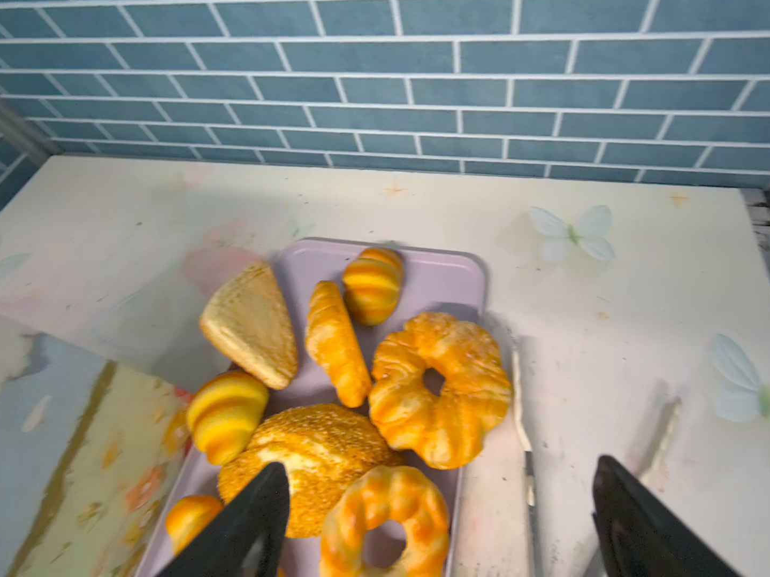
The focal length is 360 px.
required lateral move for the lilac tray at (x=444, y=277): Right
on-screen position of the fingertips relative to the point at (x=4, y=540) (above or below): Above
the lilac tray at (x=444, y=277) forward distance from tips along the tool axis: 338 millimetres
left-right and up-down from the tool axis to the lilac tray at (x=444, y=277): Right: 18 millimetres, down: 121 millimetres
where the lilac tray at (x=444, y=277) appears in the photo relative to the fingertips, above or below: Above
